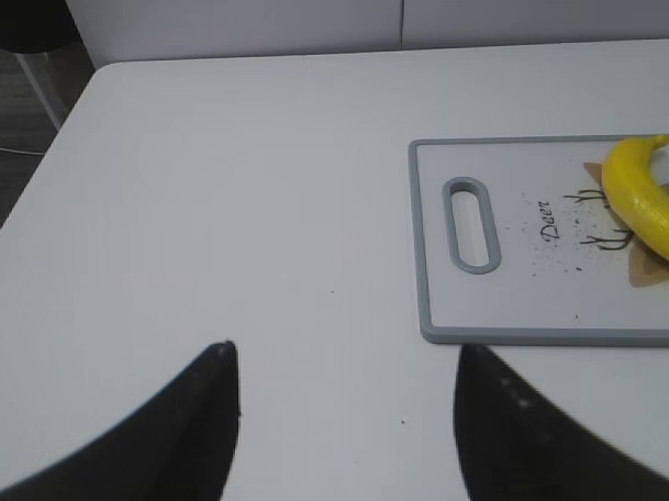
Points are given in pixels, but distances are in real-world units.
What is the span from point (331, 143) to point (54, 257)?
27.5 centimetres

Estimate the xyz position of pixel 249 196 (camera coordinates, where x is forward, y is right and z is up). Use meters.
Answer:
(0.503, -0.079, 0.051)

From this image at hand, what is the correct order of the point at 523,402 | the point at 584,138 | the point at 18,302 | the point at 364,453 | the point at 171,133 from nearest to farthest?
the point at 523,402 < the point at 364,453 < the point at 18,302 < the point at 584,138 < the point at 171,133

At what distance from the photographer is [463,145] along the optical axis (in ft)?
1.721

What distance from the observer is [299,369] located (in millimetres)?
384

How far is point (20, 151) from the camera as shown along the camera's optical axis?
5.681 ft

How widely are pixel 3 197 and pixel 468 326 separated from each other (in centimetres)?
161.3

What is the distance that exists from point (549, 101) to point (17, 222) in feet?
1.772

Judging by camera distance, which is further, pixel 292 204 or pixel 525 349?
pixel 292 204

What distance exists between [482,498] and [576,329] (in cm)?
31.8

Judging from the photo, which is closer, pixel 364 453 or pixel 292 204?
pixel 364 453

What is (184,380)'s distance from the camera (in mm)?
99

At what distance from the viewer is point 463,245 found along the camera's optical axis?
1.463 feet

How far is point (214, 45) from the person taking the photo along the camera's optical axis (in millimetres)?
664

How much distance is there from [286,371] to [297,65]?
1.341 ft

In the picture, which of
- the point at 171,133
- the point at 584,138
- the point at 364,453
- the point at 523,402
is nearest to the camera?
the point at 523,402

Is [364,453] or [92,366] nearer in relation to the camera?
[364,453]

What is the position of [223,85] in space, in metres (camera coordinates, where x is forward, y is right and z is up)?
(0.629, -0.130, 0.193)

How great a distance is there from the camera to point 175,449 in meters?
0.081

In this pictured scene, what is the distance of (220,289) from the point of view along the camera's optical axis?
1.425 feet

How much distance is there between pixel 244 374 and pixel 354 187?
0.206 metres

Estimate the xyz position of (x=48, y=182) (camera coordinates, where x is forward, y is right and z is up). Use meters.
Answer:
(0.532, -0.280, 0.066)

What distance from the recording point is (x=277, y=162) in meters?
0.534
